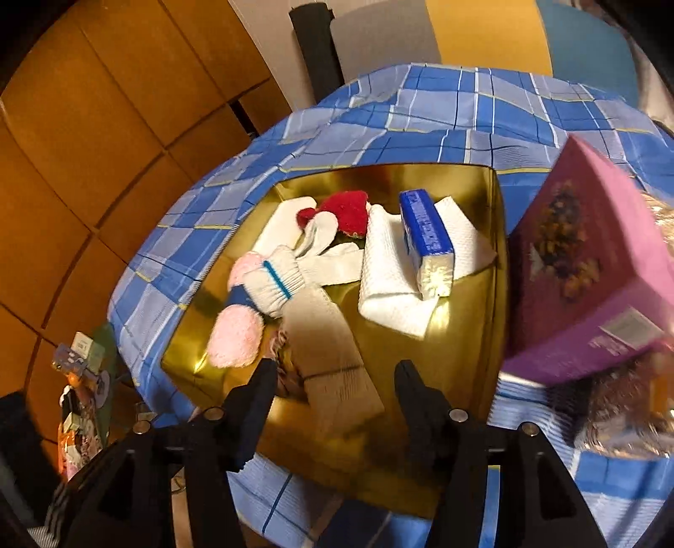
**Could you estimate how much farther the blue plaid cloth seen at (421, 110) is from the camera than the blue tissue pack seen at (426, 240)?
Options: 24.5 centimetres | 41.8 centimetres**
24.5 centimetres

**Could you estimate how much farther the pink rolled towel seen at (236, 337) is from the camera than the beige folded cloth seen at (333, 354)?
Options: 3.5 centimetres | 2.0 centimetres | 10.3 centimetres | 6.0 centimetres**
3.5 centimetres

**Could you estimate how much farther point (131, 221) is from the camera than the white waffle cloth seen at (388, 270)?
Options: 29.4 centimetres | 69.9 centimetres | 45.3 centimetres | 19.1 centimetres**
45.3 centimetres

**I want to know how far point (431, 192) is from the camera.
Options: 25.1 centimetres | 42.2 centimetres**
25.1 centimetres

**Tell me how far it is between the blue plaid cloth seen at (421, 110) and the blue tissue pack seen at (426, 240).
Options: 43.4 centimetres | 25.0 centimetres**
43.4 centimetres

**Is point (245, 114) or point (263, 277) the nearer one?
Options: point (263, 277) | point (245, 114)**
point (263, 277)

